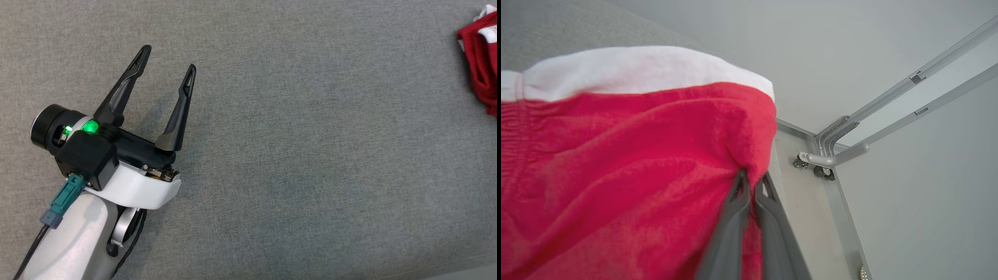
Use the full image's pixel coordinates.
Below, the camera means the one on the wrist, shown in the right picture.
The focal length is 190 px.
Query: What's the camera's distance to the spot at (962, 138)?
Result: 461 millimeters
